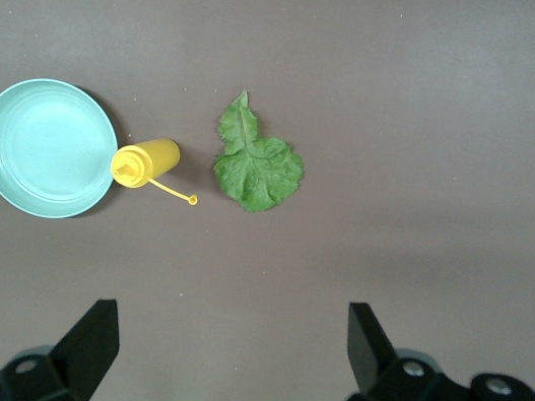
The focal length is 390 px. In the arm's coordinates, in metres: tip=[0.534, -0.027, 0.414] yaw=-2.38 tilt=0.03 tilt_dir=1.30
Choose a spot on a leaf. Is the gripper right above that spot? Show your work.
Leaf: pixel (258, 171)
Spot straight below the gripper: (259, 172)
Error right in the image ≈ -0.001 m
Error up in the image ≈ 0.001 m
Image right, in the arm's axes = (cos(yaw), sin(yaw)) = (cos(-2.38), sin(-2.38)) = (-0.724, -0.690)
Image up, in the arm's axes = (-sin(yaw), cos(yaw)) = (0.690, -0.724)
Move = error right × image right + error up × image up = -0.001 × (-0.724, -0.690) + 0.001 × (0.690, -0.724) = (0.001, 0.000) m
New position = tip + move = (0.534, -0.027) + (0.001, 0.000) = (0.535, -0.027) m
Length of the move = √(0.001² + 0.000²) = 0.001 m
Lined up (within 0.02 m)? 0.001 < 0.02, so yes
